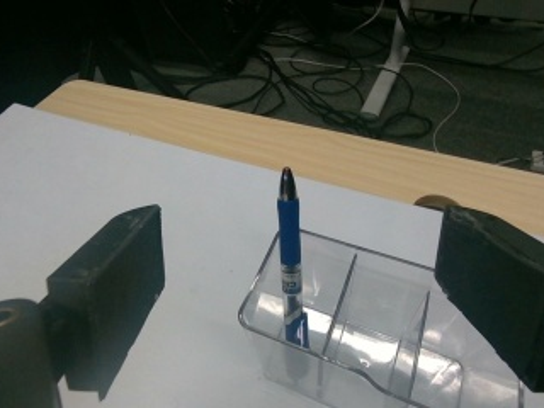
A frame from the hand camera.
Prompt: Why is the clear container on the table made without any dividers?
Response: The clear container actually does have dividers splitting it into compartments.

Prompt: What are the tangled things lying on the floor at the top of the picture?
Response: Cables

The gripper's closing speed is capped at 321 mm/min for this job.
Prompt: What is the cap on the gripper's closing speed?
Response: The gripper's closing speed is capped at 321 mm/min.

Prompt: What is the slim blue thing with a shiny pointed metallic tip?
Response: It's a pen with a blue grip.

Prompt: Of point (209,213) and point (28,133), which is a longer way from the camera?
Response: point (28,133)

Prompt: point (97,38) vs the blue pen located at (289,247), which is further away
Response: point (97,38)

